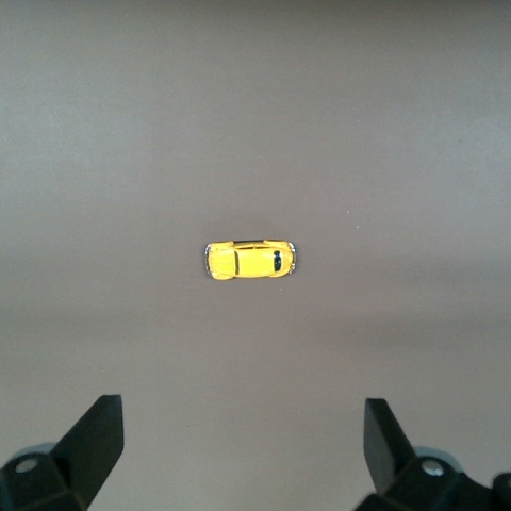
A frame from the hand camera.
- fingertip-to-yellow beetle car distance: 33.9 cm
